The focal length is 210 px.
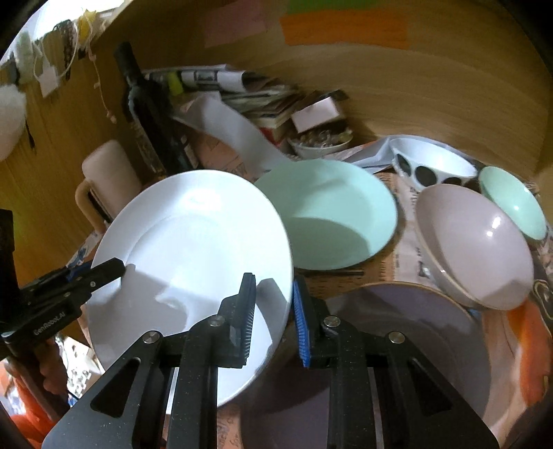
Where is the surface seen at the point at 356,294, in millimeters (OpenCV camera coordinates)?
(62, 47, 143)

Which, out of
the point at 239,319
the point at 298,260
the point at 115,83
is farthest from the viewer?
the point at 115,83

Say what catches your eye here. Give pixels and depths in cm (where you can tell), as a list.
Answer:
- black-dotted white bowl [431,165]
- mauve bowl [474,241]
- mauve plate [426,314]: 12.2 cm
- wooden back wall [431,93]
- small mint bowl [511,200]
- mint plate [331,214]: 24.4 cm

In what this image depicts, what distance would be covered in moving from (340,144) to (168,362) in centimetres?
32.6

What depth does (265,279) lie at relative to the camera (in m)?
0.120

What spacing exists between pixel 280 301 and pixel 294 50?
1.252ft

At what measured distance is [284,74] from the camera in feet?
1.025

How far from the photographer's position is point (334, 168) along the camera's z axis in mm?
291

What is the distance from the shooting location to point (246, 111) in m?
0.280

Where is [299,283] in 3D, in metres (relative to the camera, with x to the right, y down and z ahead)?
(0.014, 0.027, 0.105)

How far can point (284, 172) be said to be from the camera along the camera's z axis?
305 millimetres

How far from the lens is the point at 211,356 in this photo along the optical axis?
6.0 centimetres

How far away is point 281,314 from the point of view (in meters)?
0.101

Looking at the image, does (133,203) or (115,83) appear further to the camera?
(115,83)

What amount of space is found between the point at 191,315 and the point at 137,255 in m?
0.090

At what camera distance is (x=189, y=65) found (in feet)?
1.176

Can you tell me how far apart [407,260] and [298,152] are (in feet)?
0.740

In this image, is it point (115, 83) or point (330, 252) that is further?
point (115, 83)
